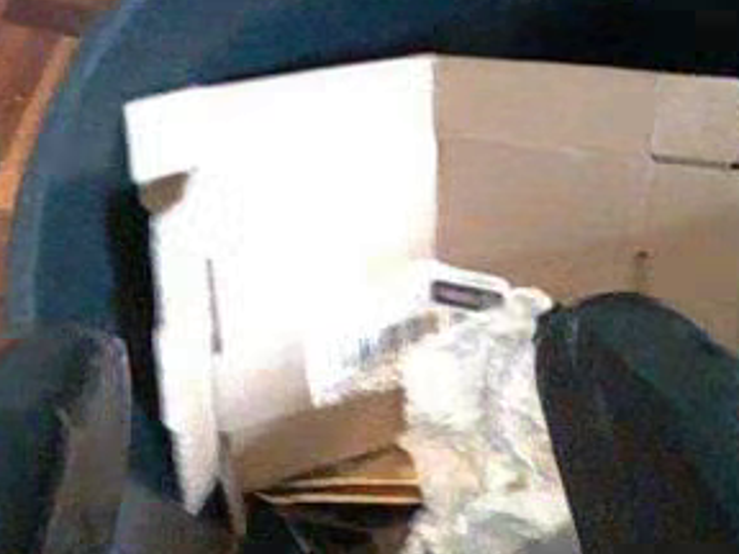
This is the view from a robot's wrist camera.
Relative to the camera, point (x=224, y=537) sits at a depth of 35 centimeters.
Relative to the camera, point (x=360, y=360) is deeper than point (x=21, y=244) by 9 centimeters.
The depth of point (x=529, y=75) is 37 centimeters.
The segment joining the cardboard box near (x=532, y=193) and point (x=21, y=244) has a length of 18 centimeters.
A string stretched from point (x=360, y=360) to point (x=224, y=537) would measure 8 centimeters.
